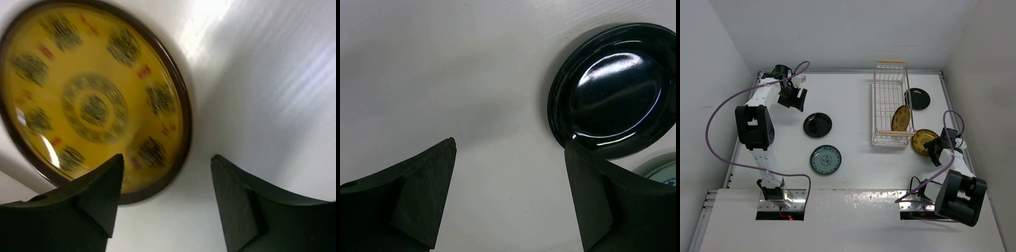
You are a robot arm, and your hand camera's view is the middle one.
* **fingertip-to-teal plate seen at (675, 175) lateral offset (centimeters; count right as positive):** +22.3
